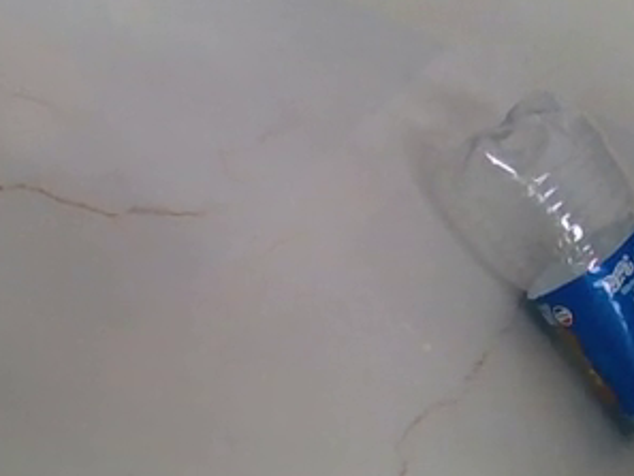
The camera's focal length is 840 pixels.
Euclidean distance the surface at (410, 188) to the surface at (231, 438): 0.14 metres
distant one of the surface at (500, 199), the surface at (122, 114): the surface at (500, 199)
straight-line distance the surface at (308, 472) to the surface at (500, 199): 0.13 metres
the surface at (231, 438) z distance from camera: 0.25 metres
